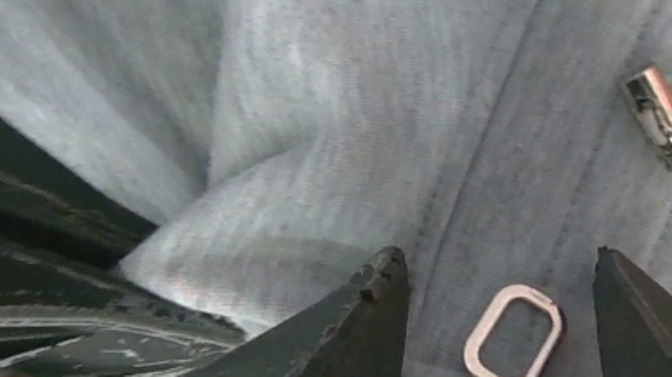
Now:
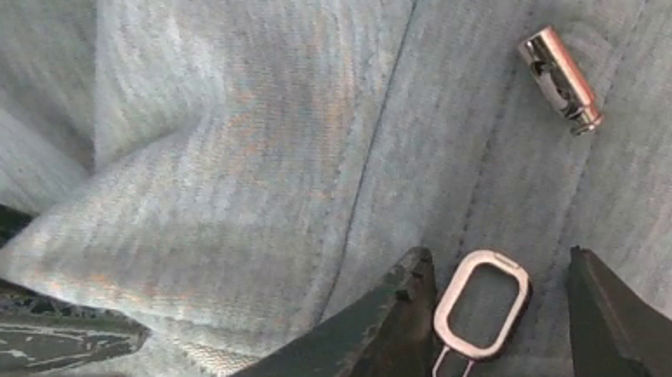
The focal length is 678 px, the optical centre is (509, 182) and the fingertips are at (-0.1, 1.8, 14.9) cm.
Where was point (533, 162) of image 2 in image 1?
[626, 195]
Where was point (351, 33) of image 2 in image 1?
[459, 63]
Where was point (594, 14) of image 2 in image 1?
out of view
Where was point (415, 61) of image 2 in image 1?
[520, 92]
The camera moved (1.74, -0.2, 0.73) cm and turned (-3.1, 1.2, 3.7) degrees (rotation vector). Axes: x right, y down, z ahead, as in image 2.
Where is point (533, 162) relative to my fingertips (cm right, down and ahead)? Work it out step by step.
Same point in image 1: (626, 195)
Lens distortion: small
Without the rotation = (626, 195) rotated by (3.1, -1.2, -3.7) degrees = (611, 151)
Shift in x = 611 - 533 = 78 px
Pixels from centre = 611 - 509 = 102 px
Depth = (focal length * move right - pixels from centre * move ahead) / shift = (678 * 1.74 - 102 * 0.73) / 78 = (1179.72 - 74.46) / 78 = 1105.26 / 78 = 14.2 cm
Right of the camera = (x - centre x) * depth / focal length = (533 - 509) * 14.2 / 678 = 0.5 cm
Down from the camera = (y - centre y) * depth / focal length = (162 - 182) * 14.2 / 678 = -0.4 cm
From the fingertips = (right, down, depth) - fingertips = (0.5, -0.4, 14.2) - (-0.1, 1.8, 14.9) = (0.6, -2.2, -0.7) cm
Between the fingers? no
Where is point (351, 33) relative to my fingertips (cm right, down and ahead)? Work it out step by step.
Same point in image 1: (459, 63)
Lens distortion: small
Without the rotation = (459, 63) rotated by (3.1, -1.2, -3.7) degrees = (435, 29)
Shift in x = 435 - 351 = 84 px
Pixels from centre = 435 - 509 = -74 px
Depth = (focal length * move right - pixels from centre * move ahead) / shift = (678 * 1.74 - (-74) * 0.73) / 84 = (1179.72 - (-54.02)) / 84 = 1233.74 / 84 = 14.7 cm
Right of the camera = (x - centre x) * depth / focal length = (351 - 509) * 14.7 / 678 = -3.4 cm
Down from the camera = (y - centre y) * depth / focal length = (33 - 182) * 14.7 / 678 = -3.2 cm
From the fingertips = (right, down, depth) - fingertips = (-3.4, -3.2, 14.7) - (-0.1, 1.8, 14.9) = (-3.3, -5.0, -0.2) cm
Between the fingers? no
